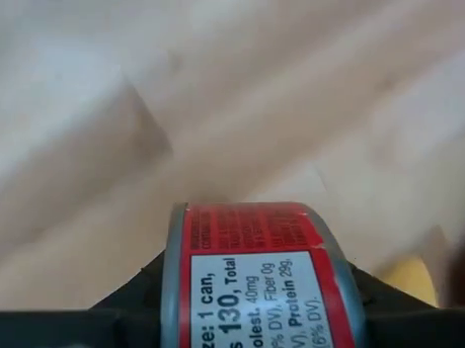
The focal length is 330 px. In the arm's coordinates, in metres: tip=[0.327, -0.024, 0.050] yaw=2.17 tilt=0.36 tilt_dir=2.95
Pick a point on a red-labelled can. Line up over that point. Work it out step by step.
Red-labelled can: pixel (256, 278)
Where the gripper would land: (200, 211)
Error right in the picture ≈ -0.013 m (measured in the arm's xy plane; from this camera angle, the point appears right of the landing spot)
Error up in the picture ≈ 0.006 m (measured in the arm's xy plane; from this camera angle, the point appears below the landing spot)
Picture right, in the arm's axes = (cos(yaw), sin(yaw)) = (cos(2.17), sin(2.17)) = (-0.564, 0.826)
Picture up, in the arm's axes = (-sin(yaw), cos(yaw)) = (-0.826, -0.564)
Move = error right × picture right + error up × picture up = -0.013 × (-0.564, 0.826) + 0.006 × (-0.826, -0.564) = (0.002, -0.014) m
New position = tip + move = (0.327, -0.024) + (0.002, -0.014) = (0.329, -0.038) m
Distance to move = √(0.002² + (-0.014)²) = 0.014 m
Already lined up (within 0.02 m)? 0.014 < 0.02, so yes
